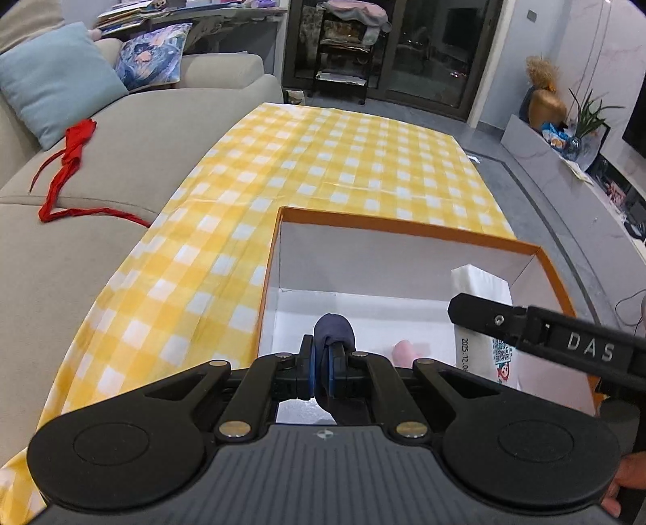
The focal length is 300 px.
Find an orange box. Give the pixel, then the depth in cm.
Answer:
(403, 227), 27.2 cm

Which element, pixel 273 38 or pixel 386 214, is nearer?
pixel 386 214

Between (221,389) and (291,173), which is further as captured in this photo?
(291,173)

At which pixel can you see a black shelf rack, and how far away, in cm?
(347, 53), 179.3 cm

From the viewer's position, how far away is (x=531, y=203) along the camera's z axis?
4.755ft

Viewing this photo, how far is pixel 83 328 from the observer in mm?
267

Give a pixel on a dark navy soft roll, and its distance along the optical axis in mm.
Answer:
(332,329), 132 mm

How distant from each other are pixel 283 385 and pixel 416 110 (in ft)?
8.595

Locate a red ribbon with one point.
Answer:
[68, 161]

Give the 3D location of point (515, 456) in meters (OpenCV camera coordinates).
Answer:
(0.039, 0.038, 0.043)

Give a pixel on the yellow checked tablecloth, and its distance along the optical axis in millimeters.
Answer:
(323, 161), 551 millimeters

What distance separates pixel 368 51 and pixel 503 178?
4.250ft

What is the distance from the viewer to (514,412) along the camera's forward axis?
5.8 cm

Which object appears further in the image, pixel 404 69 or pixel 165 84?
pixel 404 69

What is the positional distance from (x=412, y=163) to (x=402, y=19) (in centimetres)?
205.4

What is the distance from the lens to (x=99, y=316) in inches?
11.16

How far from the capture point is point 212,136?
60.1 centimetres

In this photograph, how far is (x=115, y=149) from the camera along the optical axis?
20.12 inches

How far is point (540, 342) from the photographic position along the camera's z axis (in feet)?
0.346

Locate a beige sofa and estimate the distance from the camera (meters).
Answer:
[101, 201], 0.411 meters

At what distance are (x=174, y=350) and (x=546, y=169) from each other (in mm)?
2195

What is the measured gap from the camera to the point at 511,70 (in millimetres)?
1726

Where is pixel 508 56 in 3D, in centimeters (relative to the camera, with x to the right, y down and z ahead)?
(150.0, -174.4, 165.3)
